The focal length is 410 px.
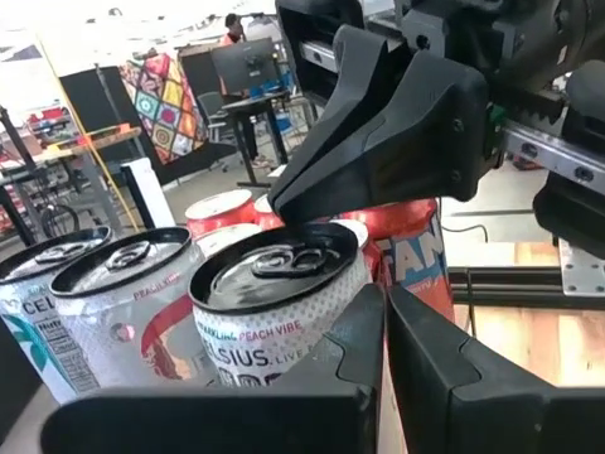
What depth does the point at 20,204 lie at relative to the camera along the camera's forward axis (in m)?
3.13

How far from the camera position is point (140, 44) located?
5.17 meters

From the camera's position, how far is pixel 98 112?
15.299ft

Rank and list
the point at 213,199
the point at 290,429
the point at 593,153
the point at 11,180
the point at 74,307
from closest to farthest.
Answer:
the point at 290,429
the point at 593,153
the point at 74,307
the point at 213,199
the point at 11,180

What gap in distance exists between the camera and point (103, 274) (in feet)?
0.55

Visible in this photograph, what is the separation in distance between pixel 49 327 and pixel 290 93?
14.248 feet

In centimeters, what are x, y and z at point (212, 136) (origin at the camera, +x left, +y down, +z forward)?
(115.3, -117.2, 547.8)

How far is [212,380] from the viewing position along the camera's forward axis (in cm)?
16.8

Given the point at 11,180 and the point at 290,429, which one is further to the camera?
the point at 11,180

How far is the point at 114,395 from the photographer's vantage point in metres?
0.04

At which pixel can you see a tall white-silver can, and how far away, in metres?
(276, 293), 0.125 metres

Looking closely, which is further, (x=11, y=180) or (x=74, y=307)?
(x=11, y=180)

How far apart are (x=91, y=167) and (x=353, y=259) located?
4.23m

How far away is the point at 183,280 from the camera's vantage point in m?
0.16

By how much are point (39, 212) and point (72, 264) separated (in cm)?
371.5

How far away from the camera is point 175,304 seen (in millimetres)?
157

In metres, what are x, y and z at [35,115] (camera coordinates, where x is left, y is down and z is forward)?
(2.904, -1.223, 4.795)

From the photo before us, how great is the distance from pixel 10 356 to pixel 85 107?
3.21 metres
